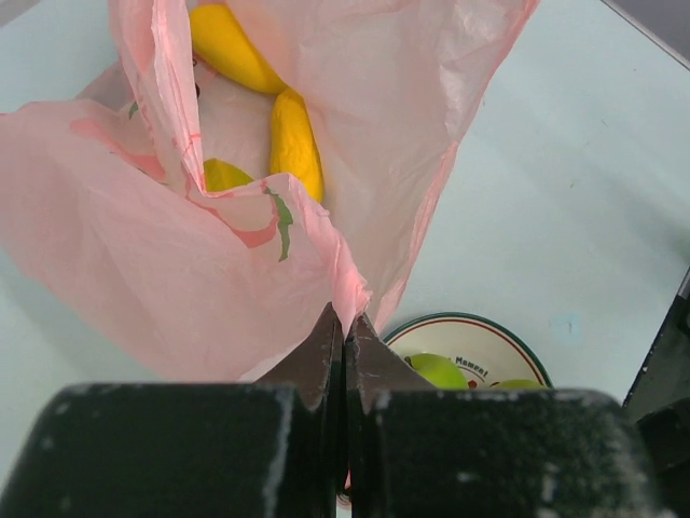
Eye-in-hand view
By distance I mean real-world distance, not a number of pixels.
- Now find how far the spot at (106, 228) is from the spot at (429, 106). Answer in a sentence.
- In the real scene, the spot at (429, 106) and the spot at (106, 228) are separated by 22.4 cm, point to point.
- Q: distance between the spot at (490, 196) and the spot at (5, 277)? Answer in a sentence.
- The distance from the spot at (490, 196) to the spot at (5, 277) is 45.3 cm.
- how far away is the spot at (322, 66) from the camera in this shot
Answer in a sentence.
- The camera sees the spot at (322, 66) at a depth of 34.8 cm.
- How far from the spot at (322, 66) is the spot at (494, 84)? Answer in a sentence.
- In the real scene, the spot at (494, 84) and the spot at (322, 66) are separated by 23.8 cm, point to point.
